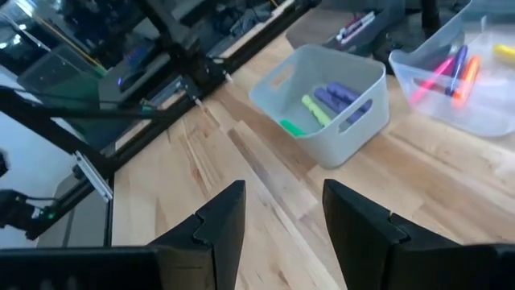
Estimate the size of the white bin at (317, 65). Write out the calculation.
Real size ≈ 15.1 cm
Edges: (298, 127), (367, 58)
Apparent size = √((367 - 298)² + (127 - 58)²) = 98 px
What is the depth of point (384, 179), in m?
0.31
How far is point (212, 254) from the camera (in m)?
0.06
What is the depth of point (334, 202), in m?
0.09
